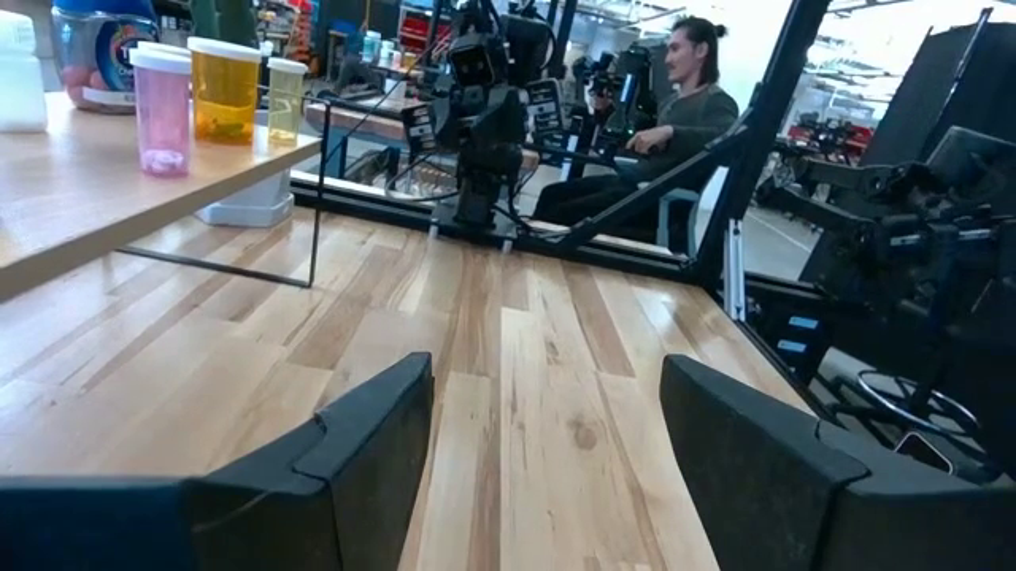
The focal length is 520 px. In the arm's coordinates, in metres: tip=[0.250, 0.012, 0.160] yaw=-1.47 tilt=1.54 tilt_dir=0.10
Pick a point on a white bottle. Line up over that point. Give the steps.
White bottle: pixel (29, 111)
Where the gripper would land: below the image
Offset right in the image: about -0.293 m
Offset up in the image: about 0.215 m
Image right, in the arm's axes = (cos(yaw), sin(yaw)) = (cos(-1.47), sin(-1.47)) = (0.101, -0.995)
Image up, in the arm's axes = (-sin(yaw), cos(yaw)) = (0.995, 0.101)
Move = offset right * image right + offset up * image up = -0.293 * (0.101, -0.995) + 0.215 * (0.995, 0.101) = (0.184, 0.313) m
Goal = tip + move = (0.250, 0.012) + (0.184, 0.313) = (0.434, 0.325) m
Distance to move = sqrt(0.184^2 + 0.313^2) = 0.363 m
Lined up already (within 0.02 m)? 0.363 >= 0.02, so no
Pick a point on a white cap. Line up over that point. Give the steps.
White cap: pixel (216, 48)
Where the gripper would land: below the image
Offset right in the image: about -0.221 m
Offset up in the image: about 0.280 m
Image right, in the arm's axes = (cos(yaw), sin(yaw)) = (cos(-1.47), sin(-1.47)) = (0.101, -0.995)
Image up, in the arm's axes = (-sin(yaw), cos(yaw)) = (0.995, 0.101)
Move = offset right * image right + offset up * image up = -0.221 * (0.101, -0.995) + 0.280 * (0.995, 0.101) = (0.256, 0.248) m
Goal = tip + move = (0.250, 0.012) + (0.256, 0.248) = (0.506, 0.260) m
Distance to move = sqrt(0.256^2 + 0.248^2) = 0.356 m
Lined up already (within 0.02 m)? 0.356 >= 0.02, so no
